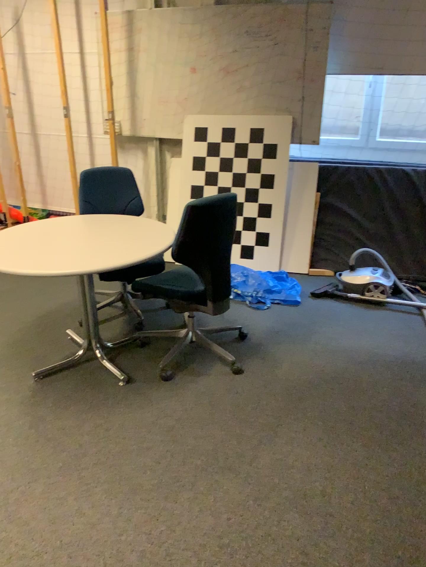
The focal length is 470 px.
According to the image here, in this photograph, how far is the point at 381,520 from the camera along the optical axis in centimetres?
171

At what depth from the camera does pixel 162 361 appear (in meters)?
2.68

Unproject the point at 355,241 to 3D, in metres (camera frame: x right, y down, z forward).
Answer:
(1.19, -0.30, 3.92)

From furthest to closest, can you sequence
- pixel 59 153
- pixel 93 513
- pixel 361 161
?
pixel 59 153 → pixel 361 161 → pixel 93 513

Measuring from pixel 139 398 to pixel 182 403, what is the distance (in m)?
0.22

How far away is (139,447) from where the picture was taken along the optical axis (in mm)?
2047

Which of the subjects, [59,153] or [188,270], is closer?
[188,270]

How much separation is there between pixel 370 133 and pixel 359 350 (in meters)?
2.24

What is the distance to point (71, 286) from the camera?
11.9 feet

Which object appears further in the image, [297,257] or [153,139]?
[153,139]

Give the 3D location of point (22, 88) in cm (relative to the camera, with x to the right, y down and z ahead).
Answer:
(-178, -177, 443)

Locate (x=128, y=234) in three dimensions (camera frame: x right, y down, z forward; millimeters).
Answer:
(-445, -227, 2516)

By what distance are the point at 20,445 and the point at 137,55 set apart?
333 centimetres

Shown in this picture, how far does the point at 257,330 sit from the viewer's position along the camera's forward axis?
3.06m

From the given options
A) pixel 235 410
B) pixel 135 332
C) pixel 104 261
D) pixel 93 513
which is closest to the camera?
pixel 93 513

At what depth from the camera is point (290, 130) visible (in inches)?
148

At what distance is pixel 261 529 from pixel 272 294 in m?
1.94

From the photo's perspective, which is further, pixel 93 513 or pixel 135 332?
pixel 135 332

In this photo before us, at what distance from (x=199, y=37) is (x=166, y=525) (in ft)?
11.7

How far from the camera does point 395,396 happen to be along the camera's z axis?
240 centimetres

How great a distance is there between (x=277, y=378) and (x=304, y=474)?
2.21 ft

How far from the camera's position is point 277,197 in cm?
393

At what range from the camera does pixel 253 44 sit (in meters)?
3.70
